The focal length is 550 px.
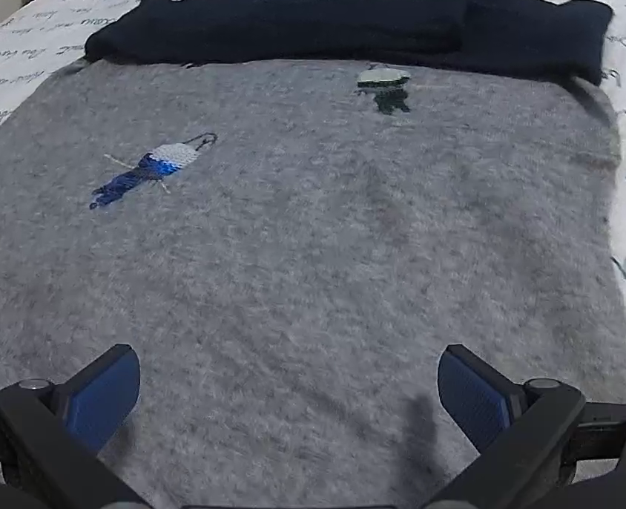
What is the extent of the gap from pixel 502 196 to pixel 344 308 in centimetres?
8.8

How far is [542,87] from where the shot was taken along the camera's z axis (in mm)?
313

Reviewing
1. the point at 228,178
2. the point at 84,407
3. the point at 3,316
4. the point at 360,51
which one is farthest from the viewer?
the point at 360,51

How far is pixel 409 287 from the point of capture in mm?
210

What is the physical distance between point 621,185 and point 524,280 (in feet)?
0.31

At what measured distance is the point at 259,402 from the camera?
0.596 feet

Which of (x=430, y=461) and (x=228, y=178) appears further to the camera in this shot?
(x=228, y=178)

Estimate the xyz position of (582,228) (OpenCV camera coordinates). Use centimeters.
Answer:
(11.3, -1.0, 21.4)

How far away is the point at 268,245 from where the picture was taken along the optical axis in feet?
0.77

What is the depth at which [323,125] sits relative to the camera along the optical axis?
30.7cm

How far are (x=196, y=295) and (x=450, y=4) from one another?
30.7cm

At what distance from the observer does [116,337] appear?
206 mm

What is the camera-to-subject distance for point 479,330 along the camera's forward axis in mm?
192

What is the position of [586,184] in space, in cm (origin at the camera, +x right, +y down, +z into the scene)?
(12.8, -3.1, 23.6)

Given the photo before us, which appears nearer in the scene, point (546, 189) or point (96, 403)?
point (96, 403)

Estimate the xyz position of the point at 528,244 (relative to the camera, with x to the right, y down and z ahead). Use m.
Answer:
(0.087, -0.003, 0.213)

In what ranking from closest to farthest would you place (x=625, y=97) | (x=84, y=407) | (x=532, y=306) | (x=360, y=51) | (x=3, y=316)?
1. (x=84, y=407)
2. (x=532, y=306)
3. (x=3, y=316)
4. (x=625, y=97)
5. (x=360, y=51)

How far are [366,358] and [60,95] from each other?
1.108ft

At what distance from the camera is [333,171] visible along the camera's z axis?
10.41 inches

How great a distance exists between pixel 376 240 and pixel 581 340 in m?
0.09

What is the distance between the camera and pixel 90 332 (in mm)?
209

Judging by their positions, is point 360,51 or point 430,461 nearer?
point 430,461

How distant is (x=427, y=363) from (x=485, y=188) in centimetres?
9.2
